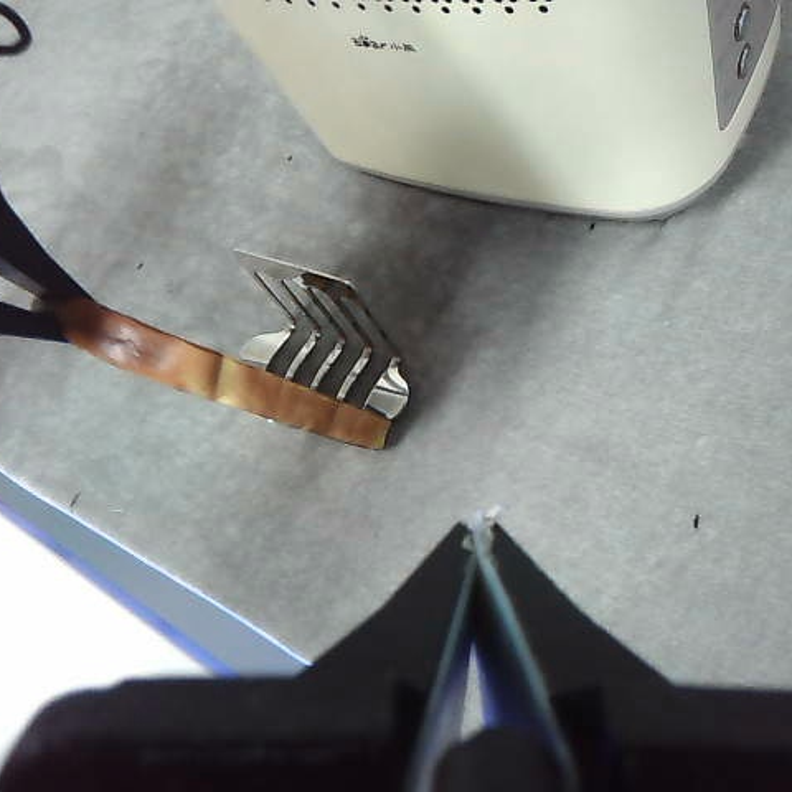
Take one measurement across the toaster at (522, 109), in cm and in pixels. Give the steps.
Physical size: about 23.0 cm
Edge pixels: (299, 109), (754, 109)
Size in pixels = 754 - 299 = 455 px
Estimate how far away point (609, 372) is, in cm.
35.6
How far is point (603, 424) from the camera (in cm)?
34.7
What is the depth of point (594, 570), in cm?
32.4
